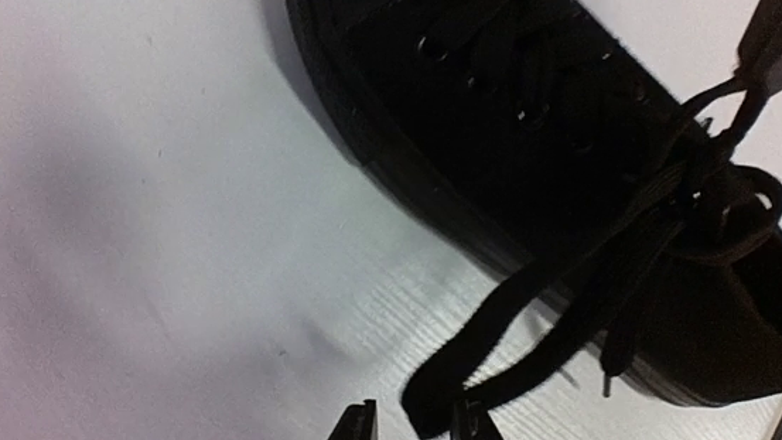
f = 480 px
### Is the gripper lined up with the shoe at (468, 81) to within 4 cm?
No

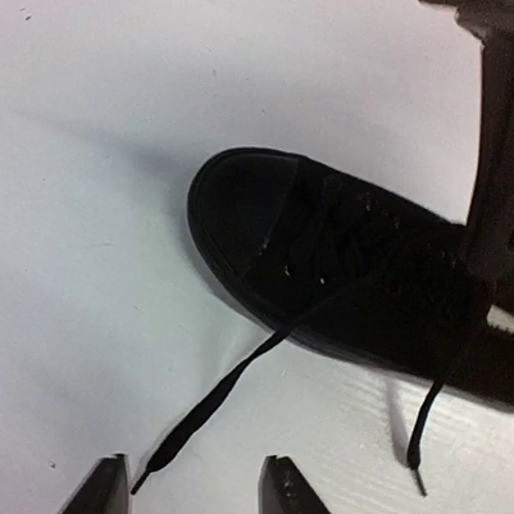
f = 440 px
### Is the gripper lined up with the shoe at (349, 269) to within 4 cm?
No

